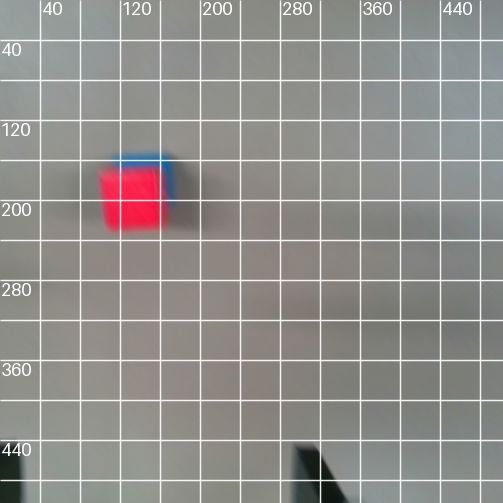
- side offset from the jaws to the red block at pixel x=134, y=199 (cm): left by 4
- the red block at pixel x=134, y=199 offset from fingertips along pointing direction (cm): 24
